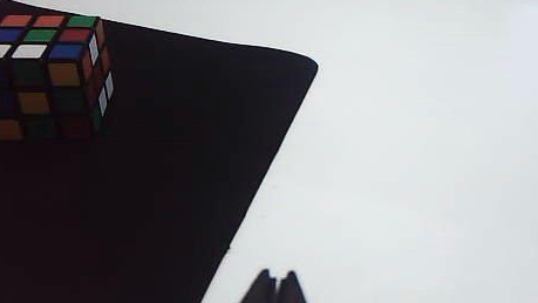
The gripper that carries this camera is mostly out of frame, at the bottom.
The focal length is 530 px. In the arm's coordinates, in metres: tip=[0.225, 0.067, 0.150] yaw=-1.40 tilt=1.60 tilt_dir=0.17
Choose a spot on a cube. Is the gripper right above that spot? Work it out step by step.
Cube: at (45, 74)
Going straight down, the gripper lands: below the image
Offset right in the image: about -0.147 m
Offset up in the image: about 0.195 m
Image right, in the arm's axes = (cos(yaw), sin(yaw)) = (cos(-1.40), sin(-1.40)) = (0.170, -0.985)
Image up, in the arm's axes = (-sin(yaw), cos(yaw)) = (0.985, 0.170)
Move = offset right * image right + offset up * image up = -0.147 * (0.170, -0.985) + 0.195 * (0.985, 0.170) = (0.167, 0.178) m
Goal = tip + move = (0.225, 0.067) + (0.167, 0.178) = (0.392, 0.245) m
Distance to move = sqrt(0.167^2 + 0.178^2) = 0.244 m
Lined up (within 0.02 m)? 0.244 >= 0.02, so no
